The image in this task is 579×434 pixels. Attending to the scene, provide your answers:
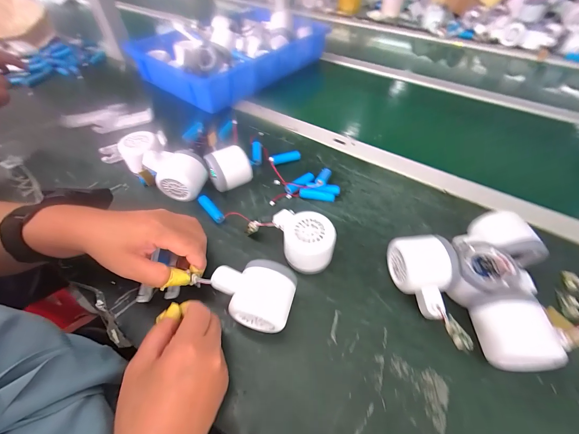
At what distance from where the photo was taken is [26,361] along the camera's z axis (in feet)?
0.706

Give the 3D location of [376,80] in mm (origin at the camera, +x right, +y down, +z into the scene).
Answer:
(225, -353, 664)

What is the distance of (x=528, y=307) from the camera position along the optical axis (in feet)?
0.763

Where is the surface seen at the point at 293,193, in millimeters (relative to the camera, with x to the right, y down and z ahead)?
(7, -36, 396)

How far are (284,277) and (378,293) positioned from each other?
0.396ft

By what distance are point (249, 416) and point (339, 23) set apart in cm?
112.6

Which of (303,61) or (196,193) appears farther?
(303,61)

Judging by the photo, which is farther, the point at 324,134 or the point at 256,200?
the point at 324,134

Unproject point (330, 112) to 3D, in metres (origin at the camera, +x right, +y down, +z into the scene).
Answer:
(0.126, -0.321, 0.792)

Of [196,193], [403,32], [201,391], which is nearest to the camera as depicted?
[201,391]

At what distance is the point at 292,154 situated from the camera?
1.452 ft

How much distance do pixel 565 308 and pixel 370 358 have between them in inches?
9.14

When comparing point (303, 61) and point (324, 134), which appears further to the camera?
point (303, 61)

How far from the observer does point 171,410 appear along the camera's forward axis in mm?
186

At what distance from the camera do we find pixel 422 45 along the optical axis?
2.872ft

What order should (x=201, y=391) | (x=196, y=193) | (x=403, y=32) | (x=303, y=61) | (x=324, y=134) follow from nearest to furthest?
(x=201, y=391) < (x=196, y=193) < (x=324, y=134) < (x=303, y=61) < (x=403, y=32)

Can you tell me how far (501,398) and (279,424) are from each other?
20.6cm

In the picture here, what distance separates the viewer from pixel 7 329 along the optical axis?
0.758 ft

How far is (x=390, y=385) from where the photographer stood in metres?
0.248

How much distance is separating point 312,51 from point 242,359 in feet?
2.174

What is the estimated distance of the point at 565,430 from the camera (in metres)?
0.227

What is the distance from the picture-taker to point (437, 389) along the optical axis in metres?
0.246

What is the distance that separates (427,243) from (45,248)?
0.401 m
